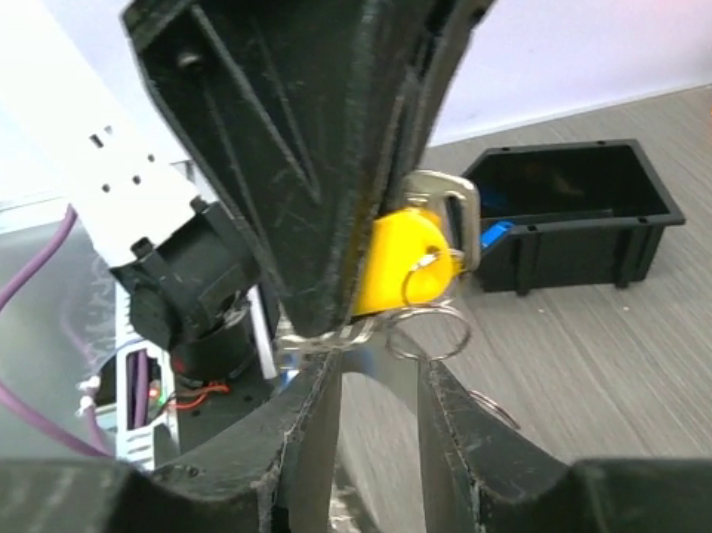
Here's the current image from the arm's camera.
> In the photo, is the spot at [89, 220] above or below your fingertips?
The spot at [89, 220] appears above the fingertips in the photo.
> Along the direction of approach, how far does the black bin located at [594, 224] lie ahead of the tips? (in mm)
About 260 mm along the axis.
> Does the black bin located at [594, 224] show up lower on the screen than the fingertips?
No.
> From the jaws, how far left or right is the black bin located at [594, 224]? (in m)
Something like 0.166 m to the right.
